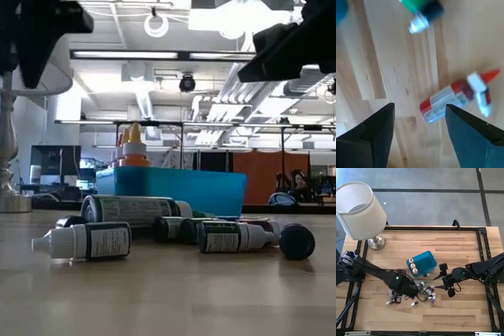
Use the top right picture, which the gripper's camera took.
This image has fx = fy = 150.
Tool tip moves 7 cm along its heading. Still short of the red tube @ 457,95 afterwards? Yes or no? Yes
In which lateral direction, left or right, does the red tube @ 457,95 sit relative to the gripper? Right
